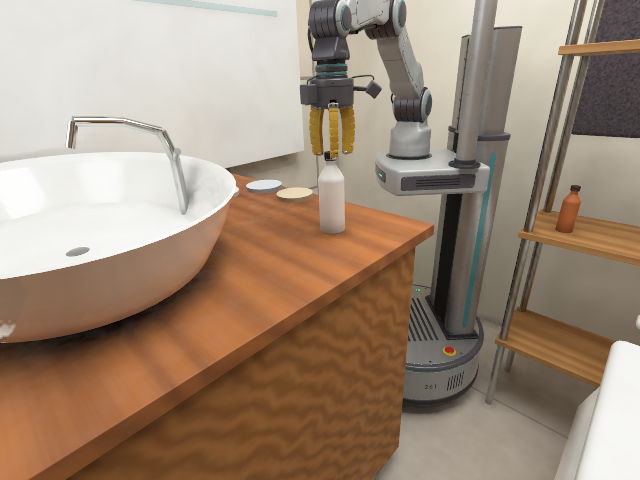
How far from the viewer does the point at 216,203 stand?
0.786 meters

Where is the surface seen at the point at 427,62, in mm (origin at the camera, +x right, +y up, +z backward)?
(498, 822, -1602)

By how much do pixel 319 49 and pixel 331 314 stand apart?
501 millimetres

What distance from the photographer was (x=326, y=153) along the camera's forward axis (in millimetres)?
763

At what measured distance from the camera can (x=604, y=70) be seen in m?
1.196

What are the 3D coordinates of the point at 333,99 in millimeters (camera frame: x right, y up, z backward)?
(26, 268, -659)

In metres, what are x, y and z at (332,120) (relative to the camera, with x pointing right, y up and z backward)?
(0.024, 0.232, -0.670)

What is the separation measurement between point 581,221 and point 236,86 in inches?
54.22

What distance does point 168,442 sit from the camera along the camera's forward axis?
1.529ft

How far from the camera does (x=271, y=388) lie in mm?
596

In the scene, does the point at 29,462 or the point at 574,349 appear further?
the point at 574,349

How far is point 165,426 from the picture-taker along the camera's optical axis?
1.495 ft

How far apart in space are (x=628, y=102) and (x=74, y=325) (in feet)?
5.464

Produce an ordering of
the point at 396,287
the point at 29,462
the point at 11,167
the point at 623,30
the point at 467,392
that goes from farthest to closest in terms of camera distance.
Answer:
1. the point at 467,392
2. the point at 623,30
3. the point at 11,167
4. the point at 396,287
5. the point at 29,462

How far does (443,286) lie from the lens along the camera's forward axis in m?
1.387

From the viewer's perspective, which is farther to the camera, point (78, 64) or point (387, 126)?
point (387, 126)

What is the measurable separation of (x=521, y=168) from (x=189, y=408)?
1.540 metres

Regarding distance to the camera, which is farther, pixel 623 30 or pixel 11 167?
pixel 623 30

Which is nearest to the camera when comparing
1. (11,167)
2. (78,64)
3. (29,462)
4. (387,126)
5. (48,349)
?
(29,462)

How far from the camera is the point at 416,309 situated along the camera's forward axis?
1.533 meters

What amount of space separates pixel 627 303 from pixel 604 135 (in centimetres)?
67.0

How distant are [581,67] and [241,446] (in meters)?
1.308

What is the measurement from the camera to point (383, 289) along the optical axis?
0.798 meters
